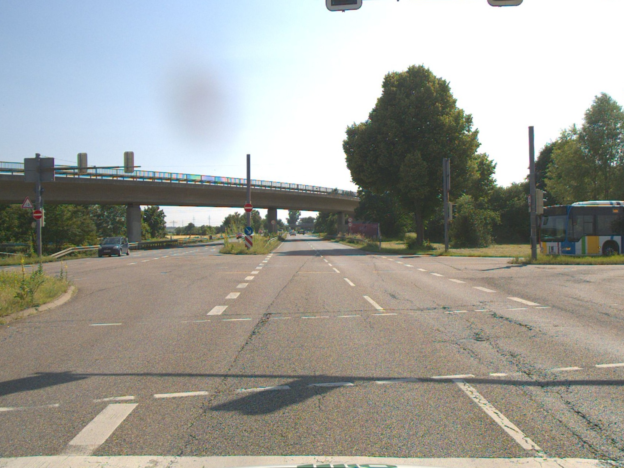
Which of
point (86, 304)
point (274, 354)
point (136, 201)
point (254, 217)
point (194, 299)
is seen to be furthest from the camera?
point (136, 201)

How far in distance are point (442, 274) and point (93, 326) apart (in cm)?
1482

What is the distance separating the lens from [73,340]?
29.0 ft

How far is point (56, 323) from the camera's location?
422 inches

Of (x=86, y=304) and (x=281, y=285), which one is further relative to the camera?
(x=281, y=285)

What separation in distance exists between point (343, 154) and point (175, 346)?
1814 inches

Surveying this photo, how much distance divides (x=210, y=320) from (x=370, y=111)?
47.9 meters

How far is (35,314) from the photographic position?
11.6 m

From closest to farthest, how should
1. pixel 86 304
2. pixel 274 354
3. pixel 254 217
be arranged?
pixel 274 354 → pixel 86 304 → pixel 254 217

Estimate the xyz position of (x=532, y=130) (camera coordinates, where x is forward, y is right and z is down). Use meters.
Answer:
(30.96, 10.87, -4.84)

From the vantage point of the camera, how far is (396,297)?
1493 centimetres

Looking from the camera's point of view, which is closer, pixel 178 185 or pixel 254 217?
pixel 254 217

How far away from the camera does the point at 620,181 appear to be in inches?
1794

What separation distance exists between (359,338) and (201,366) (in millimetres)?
2755

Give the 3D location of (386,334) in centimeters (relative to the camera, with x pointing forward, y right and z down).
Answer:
(948, 112, 145)

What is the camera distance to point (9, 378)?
6474 millimetres

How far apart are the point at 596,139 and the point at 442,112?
11948mm

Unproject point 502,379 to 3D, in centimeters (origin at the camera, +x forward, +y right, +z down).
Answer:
(661, 200, 145)

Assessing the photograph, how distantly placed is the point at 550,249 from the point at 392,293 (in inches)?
848

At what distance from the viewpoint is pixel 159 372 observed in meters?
6.88

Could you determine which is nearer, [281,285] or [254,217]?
[281,285]

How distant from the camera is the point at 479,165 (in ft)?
171

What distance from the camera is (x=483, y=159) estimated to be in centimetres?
5236
